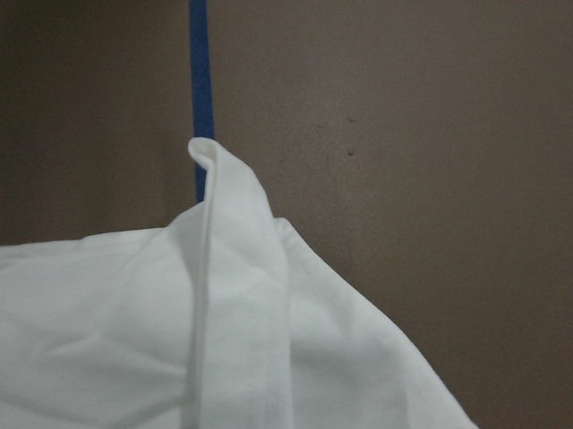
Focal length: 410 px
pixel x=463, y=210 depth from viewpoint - 0.21 meters
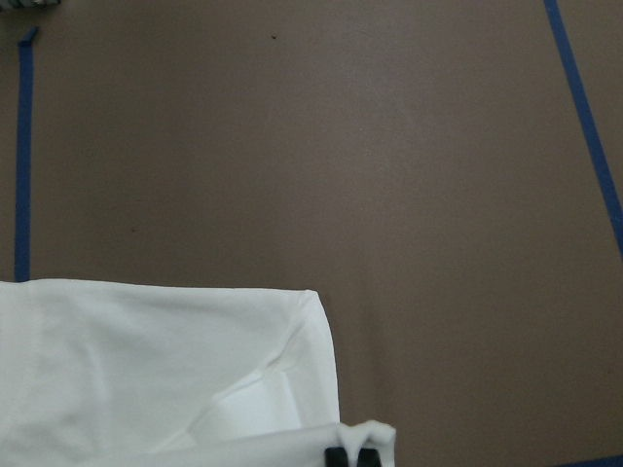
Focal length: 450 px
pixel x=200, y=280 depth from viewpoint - 0.30 meters
